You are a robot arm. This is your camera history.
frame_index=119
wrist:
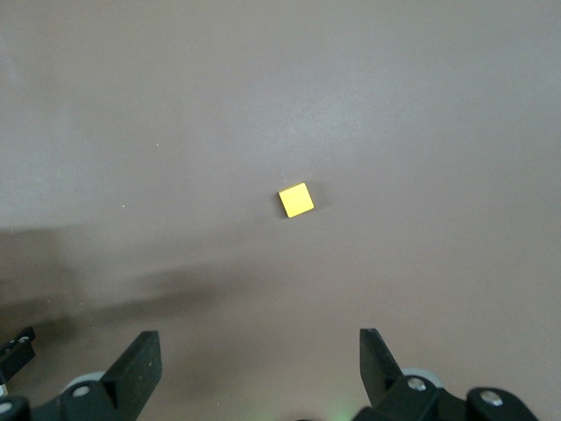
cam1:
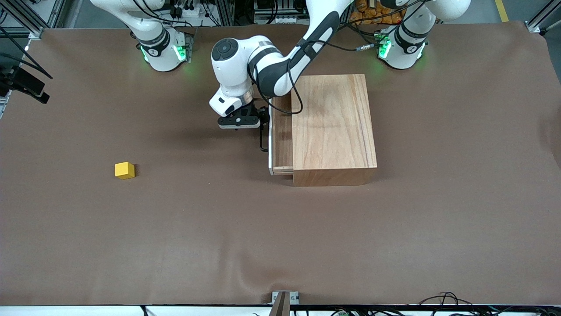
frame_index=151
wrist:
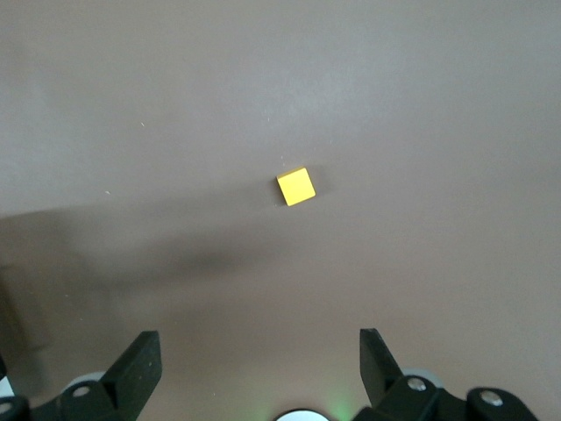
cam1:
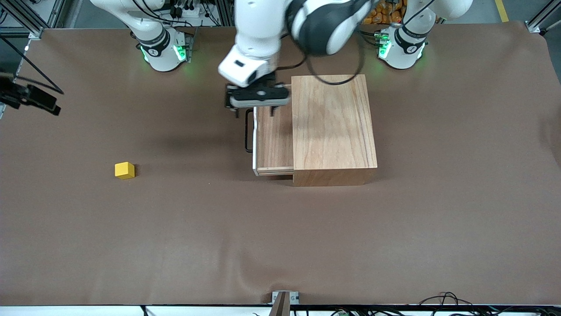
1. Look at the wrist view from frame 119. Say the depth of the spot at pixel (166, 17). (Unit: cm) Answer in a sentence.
That's 62.1 cm.
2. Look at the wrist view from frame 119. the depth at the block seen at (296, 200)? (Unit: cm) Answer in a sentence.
That's 65.5 cm.
